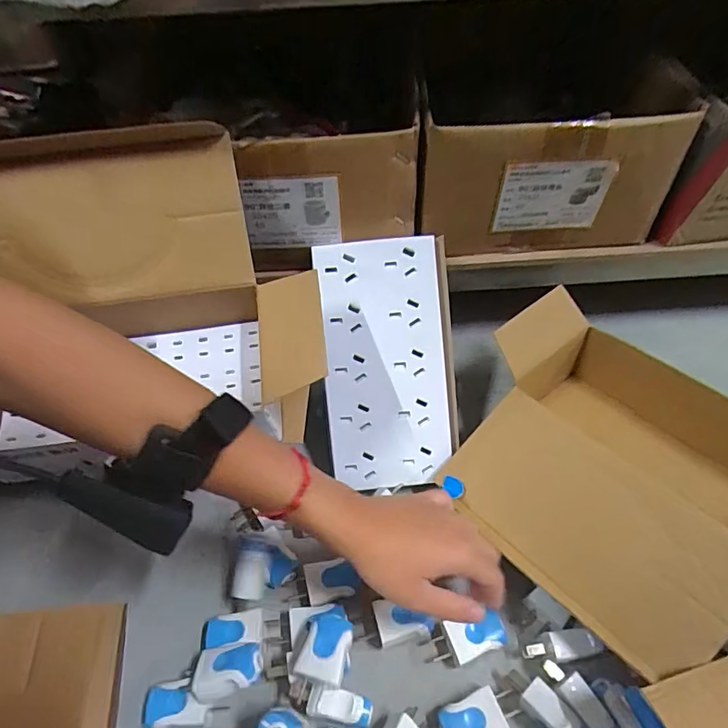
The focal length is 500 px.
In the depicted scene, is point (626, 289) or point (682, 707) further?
point (626, 289)

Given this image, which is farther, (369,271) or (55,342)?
(369,271)

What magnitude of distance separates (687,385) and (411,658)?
32.4 cm

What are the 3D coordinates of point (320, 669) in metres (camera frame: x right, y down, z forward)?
(-0.029, 0.202, 0.313)

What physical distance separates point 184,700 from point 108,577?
0.426 feet

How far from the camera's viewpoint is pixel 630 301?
56.5 centimetres

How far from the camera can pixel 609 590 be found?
334mm

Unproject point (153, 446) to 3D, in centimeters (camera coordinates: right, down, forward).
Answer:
(-10.4, 4.2, 24.6)

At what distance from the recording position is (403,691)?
34.7 cm

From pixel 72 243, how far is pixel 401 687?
0.403 metres

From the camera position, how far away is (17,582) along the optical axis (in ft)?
1.358

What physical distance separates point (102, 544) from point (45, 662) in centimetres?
10.9

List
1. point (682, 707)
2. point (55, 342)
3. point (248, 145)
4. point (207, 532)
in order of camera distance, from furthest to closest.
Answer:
point (207, 532)
point (248, 145)
point (682, 707)
point (55, 342)

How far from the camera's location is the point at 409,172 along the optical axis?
0.402m

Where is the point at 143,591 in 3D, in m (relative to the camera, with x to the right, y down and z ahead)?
(-0.183, 0.189, 0.402)

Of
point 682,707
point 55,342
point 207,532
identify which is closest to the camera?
point 55,342

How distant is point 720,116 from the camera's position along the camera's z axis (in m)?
0.388

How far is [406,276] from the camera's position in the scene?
43.7 cm

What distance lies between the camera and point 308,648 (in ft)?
1.082

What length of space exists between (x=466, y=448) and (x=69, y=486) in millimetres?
291

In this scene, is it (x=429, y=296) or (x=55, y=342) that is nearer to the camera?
(x=55, y=342)

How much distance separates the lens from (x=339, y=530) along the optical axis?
284 mm

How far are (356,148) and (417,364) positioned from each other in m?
0.175
